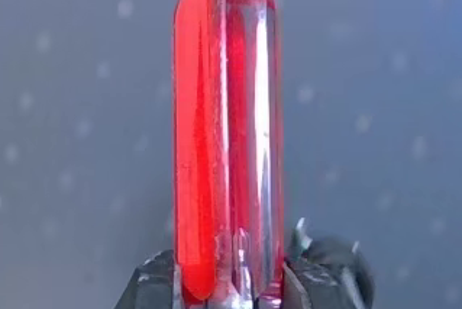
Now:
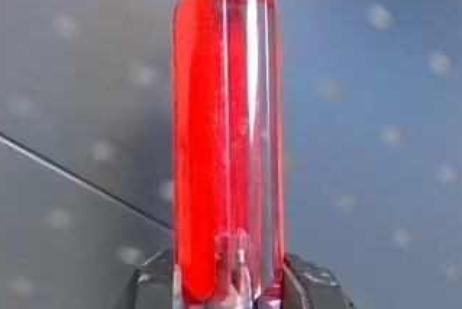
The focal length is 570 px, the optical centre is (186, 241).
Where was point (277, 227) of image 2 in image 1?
moved
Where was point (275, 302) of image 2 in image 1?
moved
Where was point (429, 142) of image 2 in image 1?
out of view
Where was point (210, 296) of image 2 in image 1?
moved
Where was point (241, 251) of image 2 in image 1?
moved
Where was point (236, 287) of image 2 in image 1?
moved
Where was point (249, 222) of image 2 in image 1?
moved
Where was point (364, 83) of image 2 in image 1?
out of view
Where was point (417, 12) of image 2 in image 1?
out of view
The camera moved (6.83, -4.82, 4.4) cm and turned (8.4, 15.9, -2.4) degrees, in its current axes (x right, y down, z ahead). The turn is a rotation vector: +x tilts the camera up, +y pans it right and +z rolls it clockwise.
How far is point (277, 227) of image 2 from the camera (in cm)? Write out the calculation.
In image 1: it moved, so can't triangulate
Estimated depth ≈ 11.3 cm
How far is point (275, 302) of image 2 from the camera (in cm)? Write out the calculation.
In image 1: it moved, so can't triangulate
Estimated depth ≈ 11.1 cm
